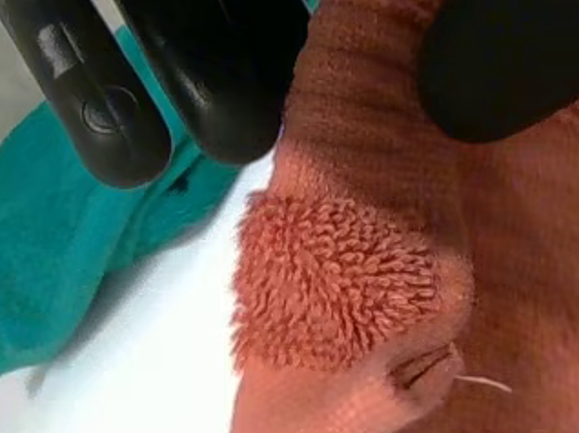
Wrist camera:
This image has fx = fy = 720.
Can you estimate how far point 99,402 is from point 62,271 (cm)? Tell me briefly.
About 6.9 cm apart.
Is point 137,410 out past 79 cm from the camera? Yes or no?
no
Tell me how far it is between point 212,168 and point 137,410. (Unit: cm) Tell me briefly.
Best guess: 11.4 cm.
Which is nearer to the camera, would you say: point 11,302 or point 212,168? Tell me briefly.
Pretty sure it's point 212,168.
How far back from the lens is point 62,271 (cm)? Tell me briefly.
Roughly 36.6 cm.
How far away does point 179,379 sit from the point where this was shot (cm)? Tell me briefly.
Approximately 30.4 cm.
